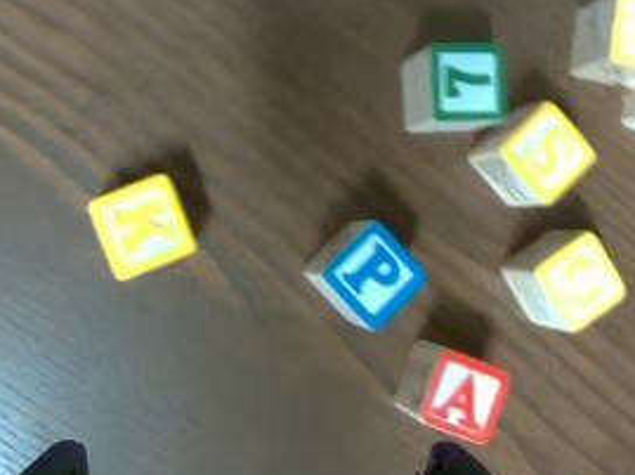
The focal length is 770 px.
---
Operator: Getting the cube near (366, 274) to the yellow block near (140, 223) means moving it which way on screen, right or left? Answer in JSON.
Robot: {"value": "left"}
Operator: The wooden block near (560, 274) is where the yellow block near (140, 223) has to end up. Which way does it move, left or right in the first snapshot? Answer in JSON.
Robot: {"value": "right"}
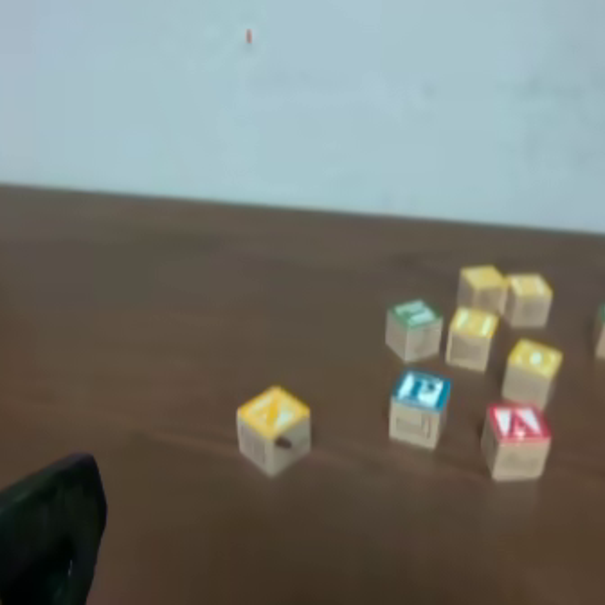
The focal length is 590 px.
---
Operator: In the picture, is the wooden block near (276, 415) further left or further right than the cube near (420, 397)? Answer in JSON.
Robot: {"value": "left"}
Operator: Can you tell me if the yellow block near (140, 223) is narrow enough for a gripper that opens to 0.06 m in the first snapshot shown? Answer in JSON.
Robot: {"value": true}
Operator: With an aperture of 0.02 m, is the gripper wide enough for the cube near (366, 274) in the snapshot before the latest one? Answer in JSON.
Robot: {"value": false}
